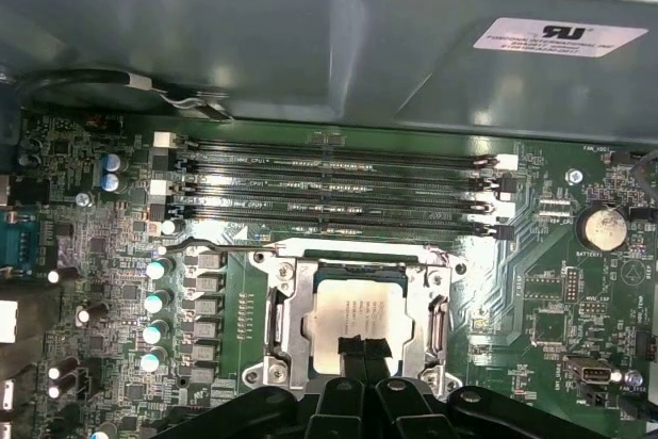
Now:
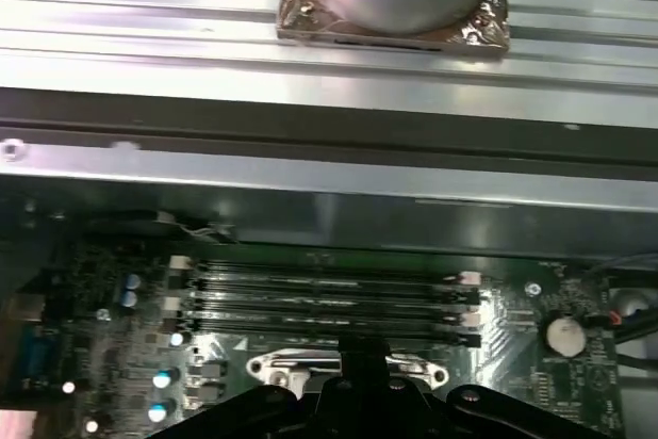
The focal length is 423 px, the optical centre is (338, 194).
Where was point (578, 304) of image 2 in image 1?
[623, 194]
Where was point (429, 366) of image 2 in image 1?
[451, 258]
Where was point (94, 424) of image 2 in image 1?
[86, 314]
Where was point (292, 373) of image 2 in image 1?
[299, 264]
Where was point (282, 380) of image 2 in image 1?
[288, 272]
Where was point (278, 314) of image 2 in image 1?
[282, 201]
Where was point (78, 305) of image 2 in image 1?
[53, 189]
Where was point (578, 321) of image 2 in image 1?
[621, 213]
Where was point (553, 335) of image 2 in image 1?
[591, 227]
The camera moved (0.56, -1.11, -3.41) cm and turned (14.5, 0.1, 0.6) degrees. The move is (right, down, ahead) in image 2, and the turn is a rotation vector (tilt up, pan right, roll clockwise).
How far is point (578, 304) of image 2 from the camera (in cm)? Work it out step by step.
Same point in image 1: (623, 194)
Lens distortion: small
Corrected for the turn = (623, 194) rotated by (-14.5, -0.1, -0.6) degrees = (632, 300)
Shift in x = 632 - 578 = 54 px
Pixels from centre = 632 - 338 = 294 px
Depth = (focal length * move right - pixels from centre * move ahead) / shift = (423 * 0.56 - 294 * (-3.41)) / 54 = (236.88 - (-1002.54)) / 54 = 1239.42 / 54 = 23.0 cm
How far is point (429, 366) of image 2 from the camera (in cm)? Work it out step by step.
Same point in image 1: (451, 258)
Lens distortion: small
Corrected for the turn = (451, 258) rotated by (-14.5, -0.1, -0.6) degrees = (460, 373)
Shift in x = 460 - 429 = 31 px
Pixels from centre = 460 - 338 = 122 px
Depth = (focal length * move right - pixels from centre * move ahead) / shift = (423 * 0.56 - 122 * (-3.41)) / 31 = (236.88 - (-416.02)) / 31 = 652.9 / 31 = 21.1 cm
